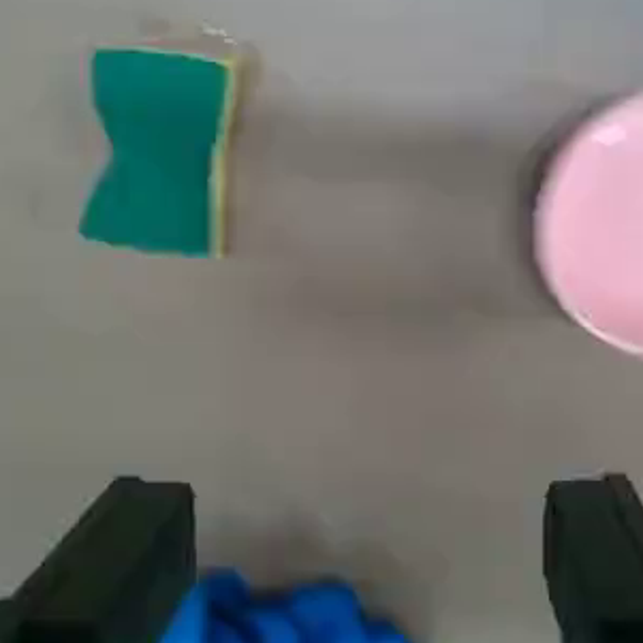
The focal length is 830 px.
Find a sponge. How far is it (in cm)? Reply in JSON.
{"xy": [161, 101], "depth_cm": 42.6}
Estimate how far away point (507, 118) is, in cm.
45.0
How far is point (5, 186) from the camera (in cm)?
45.8
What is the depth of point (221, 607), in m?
0.50
